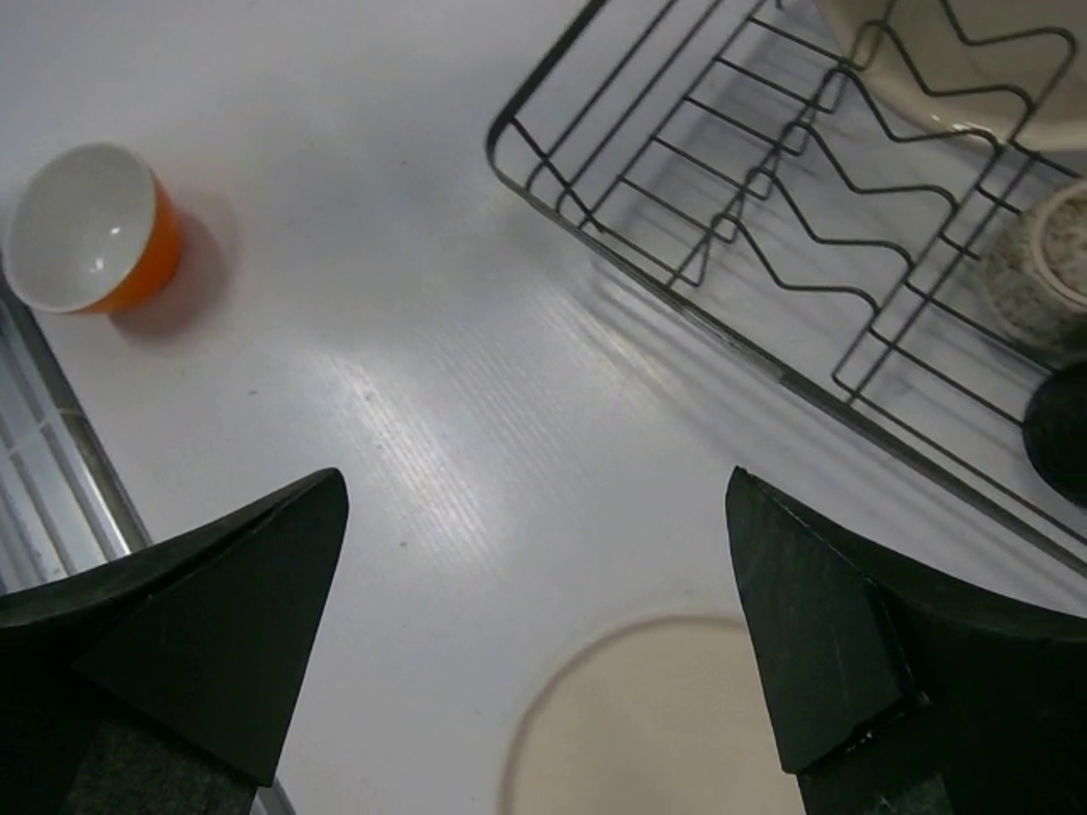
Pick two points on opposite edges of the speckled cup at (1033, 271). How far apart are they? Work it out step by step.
True size ≈ 6.2 cm
Endpoints: (1033, 207), (1033, 347)
Size in pixels = 347 - 207 = 140 px
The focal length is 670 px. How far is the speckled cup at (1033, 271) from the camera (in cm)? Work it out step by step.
Distance from the camera = focal length · true size / size in pixels = 670 · 6.2 / 140 = 29.7 cm
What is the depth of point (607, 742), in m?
0.334
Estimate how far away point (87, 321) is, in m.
0.477
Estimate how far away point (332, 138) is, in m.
0.458
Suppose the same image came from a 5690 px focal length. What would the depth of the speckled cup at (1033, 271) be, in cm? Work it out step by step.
Distance from the camera = focal length · true size / size in pixels = 5690 · 6.2 / 140 = 252.0 cm
